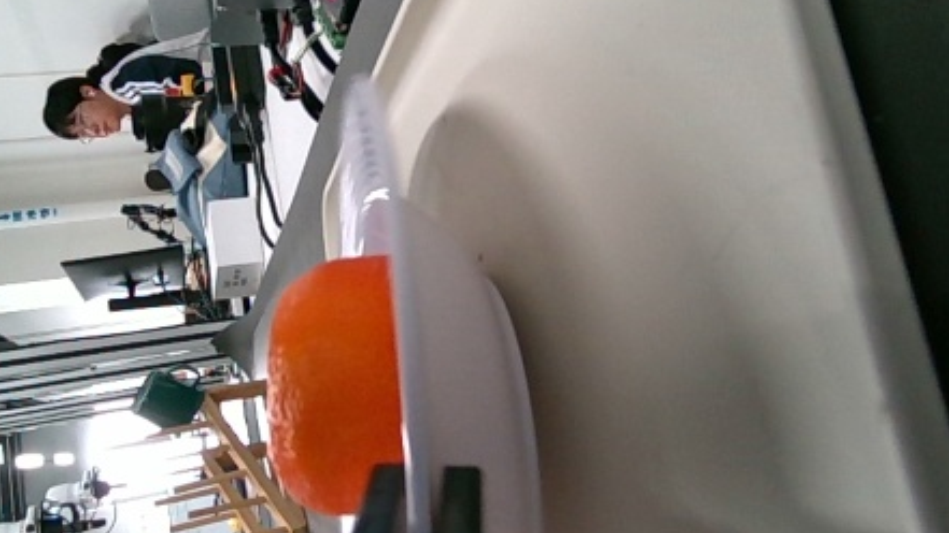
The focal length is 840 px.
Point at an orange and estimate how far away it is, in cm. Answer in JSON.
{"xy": [336, 383], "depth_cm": 18.7}
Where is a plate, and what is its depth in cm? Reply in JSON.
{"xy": [465, 338], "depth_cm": 16.9}
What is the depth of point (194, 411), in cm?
109.9
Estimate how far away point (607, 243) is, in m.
0.166
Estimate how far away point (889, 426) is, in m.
0.099
